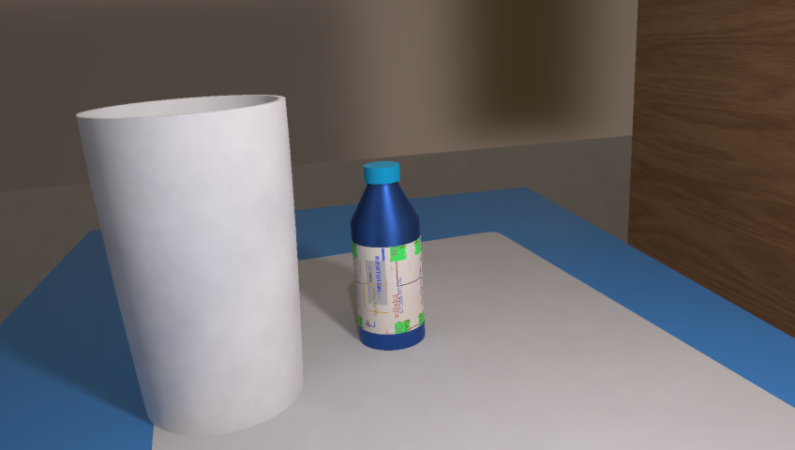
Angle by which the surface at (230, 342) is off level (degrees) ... 87
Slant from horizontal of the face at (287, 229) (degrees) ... 88
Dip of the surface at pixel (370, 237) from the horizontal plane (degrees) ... 90
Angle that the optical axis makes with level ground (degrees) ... 16
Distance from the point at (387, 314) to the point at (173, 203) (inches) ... 8
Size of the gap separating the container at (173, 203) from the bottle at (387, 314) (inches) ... 2
